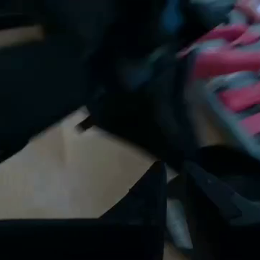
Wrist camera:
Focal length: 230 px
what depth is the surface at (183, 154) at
129 millimetres
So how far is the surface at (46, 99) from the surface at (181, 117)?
80 millimetres
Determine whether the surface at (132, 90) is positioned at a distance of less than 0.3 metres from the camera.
yep
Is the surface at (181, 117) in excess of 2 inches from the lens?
yep
